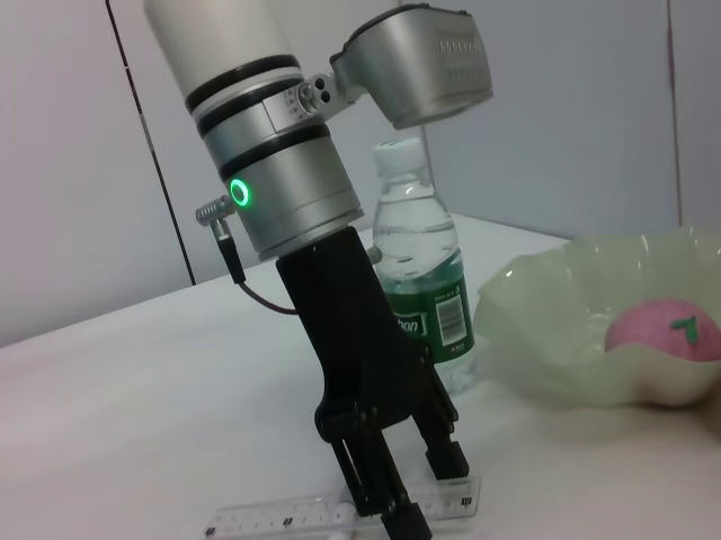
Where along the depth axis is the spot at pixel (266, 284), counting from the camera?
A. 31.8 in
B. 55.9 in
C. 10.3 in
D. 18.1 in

A

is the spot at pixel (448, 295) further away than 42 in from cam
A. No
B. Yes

A

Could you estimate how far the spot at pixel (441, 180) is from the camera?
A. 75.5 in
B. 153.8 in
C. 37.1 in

C

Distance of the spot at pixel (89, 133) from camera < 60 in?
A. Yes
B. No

A

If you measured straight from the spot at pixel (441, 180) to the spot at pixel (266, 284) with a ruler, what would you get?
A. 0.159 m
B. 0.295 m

B

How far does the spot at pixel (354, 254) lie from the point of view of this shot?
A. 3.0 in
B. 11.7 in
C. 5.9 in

B

